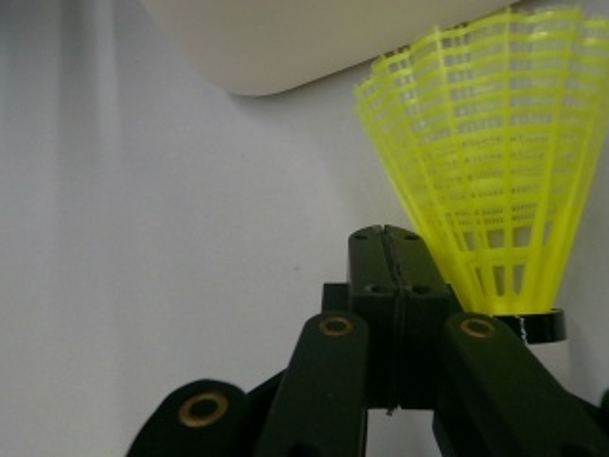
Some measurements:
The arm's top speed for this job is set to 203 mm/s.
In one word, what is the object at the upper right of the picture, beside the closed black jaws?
Shuttlecock

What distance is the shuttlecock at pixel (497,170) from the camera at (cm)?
8.1 cm.

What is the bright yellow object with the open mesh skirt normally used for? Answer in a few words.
playing badminton

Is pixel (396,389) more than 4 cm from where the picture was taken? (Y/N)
Y.

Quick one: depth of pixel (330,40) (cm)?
13.7 cm.

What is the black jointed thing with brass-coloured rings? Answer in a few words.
a robot gripper

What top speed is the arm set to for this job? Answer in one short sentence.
The arm's top speed is set to 203 mm/s.

